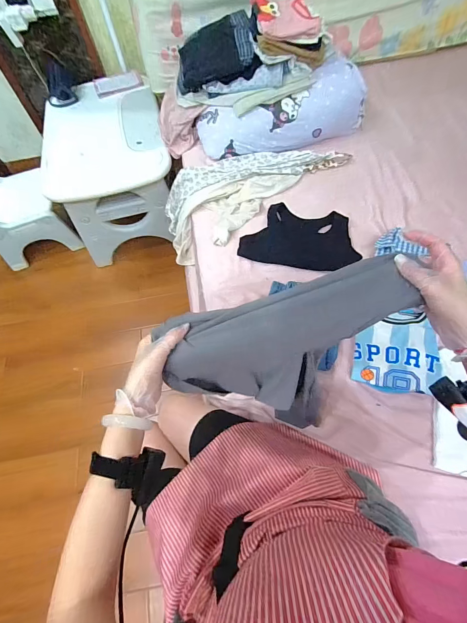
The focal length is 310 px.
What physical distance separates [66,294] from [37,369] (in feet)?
1.23

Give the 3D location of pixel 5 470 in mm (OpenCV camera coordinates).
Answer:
(-862, 601, 1171)

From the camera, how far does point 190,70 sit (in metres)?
1.02

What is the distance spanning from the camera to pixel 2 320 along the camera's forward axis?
4.684 feet

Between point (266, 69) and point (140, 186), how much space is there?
586 mm

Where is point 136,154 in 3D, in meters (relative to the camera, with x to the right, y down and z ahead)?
(-0.370, -0.599, 1.183)

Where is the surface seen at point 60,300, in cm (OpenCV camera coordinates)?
(-83.3, -5.3, 149.2)

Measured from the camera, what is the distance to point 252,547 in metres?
0.43

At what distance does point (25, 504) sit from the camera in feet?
3.81

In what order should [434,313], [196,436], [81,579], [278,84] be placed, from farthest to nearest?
[278,84], [196,436], [434,313], [81,579]

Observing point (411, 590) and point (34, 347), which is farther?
point (34, 347)

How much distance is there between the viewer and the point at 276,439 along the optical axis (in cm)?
61.9

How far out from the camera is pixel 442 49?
1.40 m

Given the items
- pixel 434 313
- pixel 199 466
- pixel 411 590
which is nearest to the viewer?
pixel 411 590

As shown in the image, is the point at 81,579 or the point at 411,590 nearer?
the point at 411,590

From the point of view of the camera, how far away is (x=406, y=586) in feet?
0.84

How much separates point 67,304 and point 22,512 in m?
0.85

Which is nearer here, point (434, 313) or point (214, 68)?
point (434, 313)

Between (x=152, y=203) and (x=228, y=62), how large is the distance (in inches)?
21.74

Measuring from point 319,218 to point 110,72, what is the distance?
131.8 centimetres

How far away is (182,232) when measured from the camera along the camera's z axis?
1.05m

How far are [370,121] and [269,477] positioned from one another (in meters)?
1.30

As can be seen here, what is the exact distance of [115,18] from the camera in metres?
1.33
